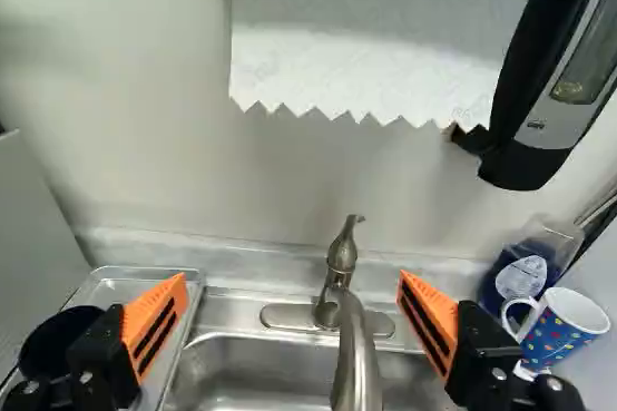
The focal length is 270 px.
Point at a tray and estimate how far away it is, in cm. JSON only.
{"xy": [109, 285], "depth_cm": 54.9}
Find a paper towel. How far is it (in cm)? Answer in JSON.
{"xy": [387, 29], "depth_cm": 18.4}
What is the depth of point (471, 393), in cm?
9.9
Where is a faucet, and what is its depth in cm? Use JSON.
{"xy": [358, 393], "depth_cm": 24.7}
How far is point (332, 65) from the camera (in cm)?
19.4
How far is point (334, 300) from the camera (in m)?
0.435
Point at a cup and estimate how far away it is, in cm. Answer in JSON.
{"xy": [562, 323], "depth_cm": 39.1}
